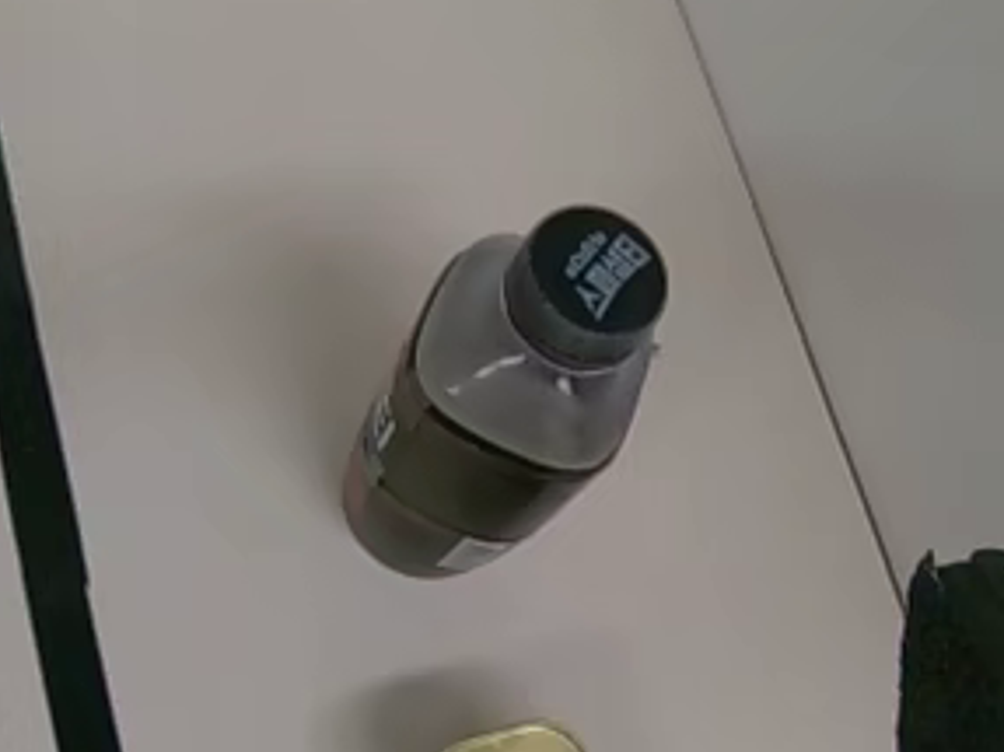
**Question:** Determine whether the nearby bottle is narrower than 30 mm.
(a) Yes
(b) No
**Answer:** (b)

